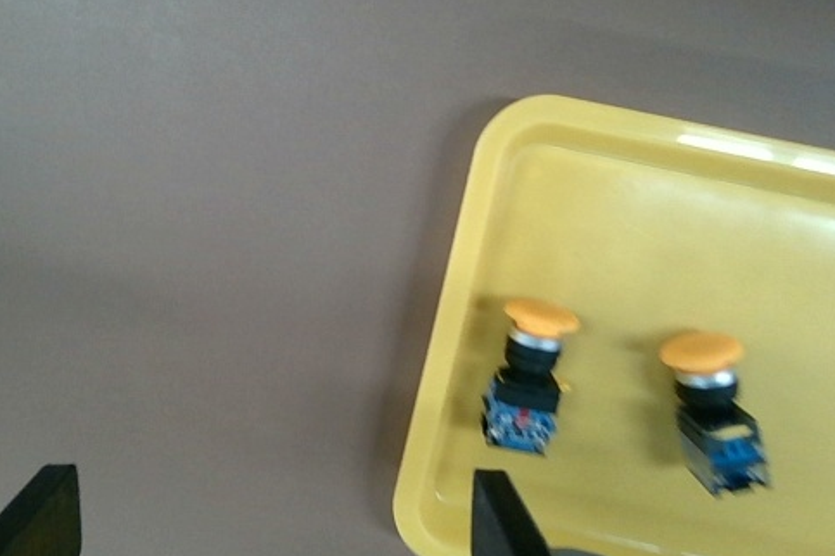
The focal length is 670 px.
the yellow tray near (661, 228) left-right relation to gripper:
right
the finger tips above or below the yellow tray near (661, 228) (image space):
below
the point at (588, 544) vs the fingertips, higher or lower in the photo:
lower
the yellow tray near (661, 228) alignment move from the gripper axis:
19.6 centimeters right, 4.3 centimeters up
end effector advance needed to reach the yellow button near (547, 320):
18.8 centimeters
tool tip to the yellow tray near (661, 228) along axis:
20.5 centimeters
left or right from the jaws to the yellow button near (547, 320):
right
